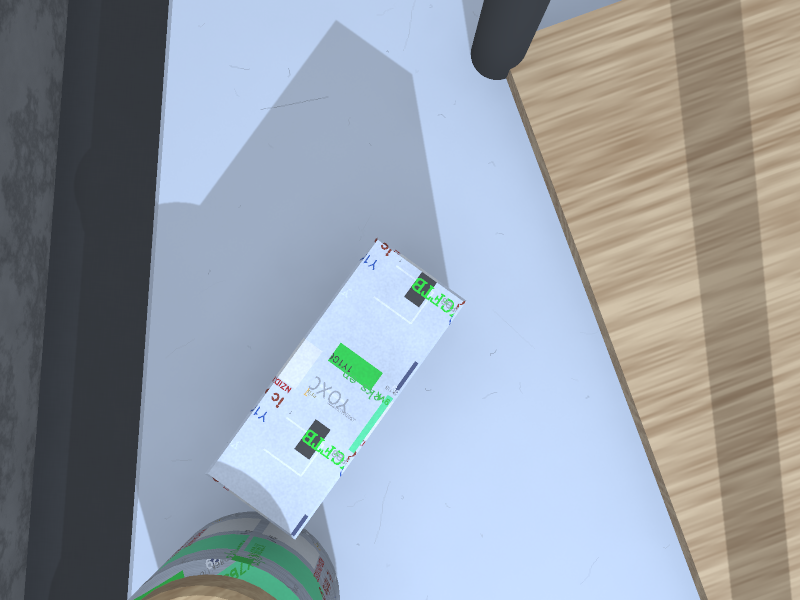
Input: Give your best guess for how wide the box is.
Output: About 1.3 inches
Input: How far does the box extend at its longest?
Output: About 3.4 inches
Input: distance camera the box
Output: About 10.3 inches
